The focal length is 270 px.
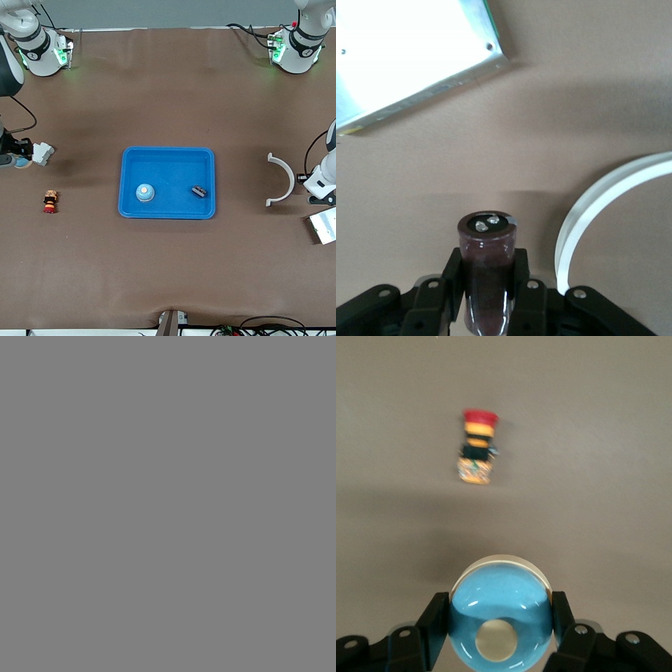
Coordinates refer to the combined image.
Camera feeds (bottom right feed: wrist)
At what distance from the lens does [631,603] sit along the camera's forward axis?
33.4 cm

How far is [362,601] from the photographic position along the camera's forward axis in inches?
13.73

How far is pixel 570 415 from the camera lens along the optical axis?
312 millimetres

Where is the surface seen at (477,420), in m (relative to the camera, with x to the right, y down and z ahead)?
(-0.027, -0.088, 0.287)

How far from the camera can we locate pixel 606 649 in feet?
0.343

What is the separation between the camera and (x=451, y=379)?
313 mm

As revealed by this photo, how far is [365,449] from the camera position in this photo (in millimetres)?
327

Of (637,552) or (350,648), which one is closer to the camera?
(350,648)

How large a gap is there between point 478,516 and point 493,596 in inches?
7.96

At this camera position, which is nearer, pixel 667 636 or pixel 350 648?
pixel 350 648

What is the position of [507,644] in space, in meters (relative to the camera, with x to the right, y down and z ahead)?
(0.002, 0.066, 0.126)

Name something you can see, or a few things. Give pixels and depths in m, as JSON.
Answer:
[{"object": "bell", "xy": [499, 616], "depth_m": 0.128}, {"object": "red-orange button", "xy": [478, 449], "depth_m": 0.294}]

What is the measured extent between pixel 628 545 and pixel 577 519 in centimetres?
7.3

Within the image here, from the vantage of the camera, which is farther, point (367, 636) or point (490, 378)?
point (367, 636)

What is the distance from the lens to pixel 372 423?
323mm

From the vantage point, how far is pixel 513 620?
128 mm

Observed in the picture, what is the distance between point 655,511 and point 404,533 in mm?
308

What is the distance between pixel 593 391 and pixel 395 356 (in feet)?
0.758
